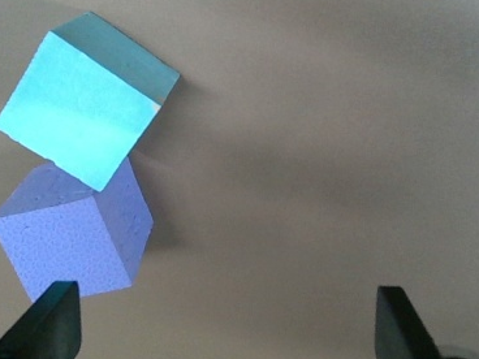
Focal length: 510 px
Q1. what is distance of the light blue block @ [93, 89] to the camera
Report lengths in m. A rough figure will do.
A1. 0.24 m.

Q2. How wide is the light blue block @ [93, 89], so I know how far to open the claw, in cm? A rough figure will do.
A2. Roughly 6 cm.

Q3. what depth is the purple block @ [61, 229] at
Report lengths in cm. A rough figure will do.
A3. I'd estimate 26 cm.

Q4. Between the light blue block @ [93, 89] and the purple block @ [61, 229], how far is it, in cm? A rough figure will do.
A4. I'd say 8 cm.

